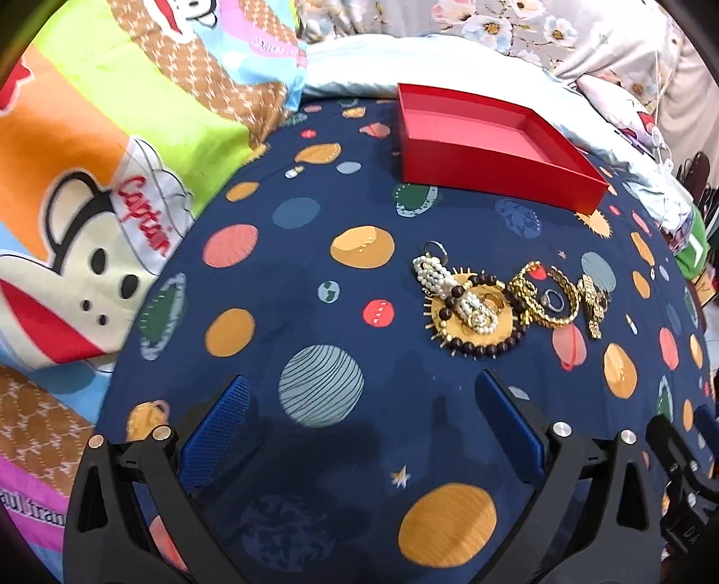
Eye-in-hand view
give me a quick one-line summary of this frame A wrist or hand-held camera looks down at a navy planet-print cloth with a small pile of jewelry and an open red box on it, with black and blue gripper jaws in the foreground.
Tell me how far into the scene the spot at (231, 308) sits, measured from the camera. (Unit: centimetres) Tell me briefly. The camera sees the spot at (231, 308) at a depth of 17.3cm.
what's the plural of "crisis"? crises
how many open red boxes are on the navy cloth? just one
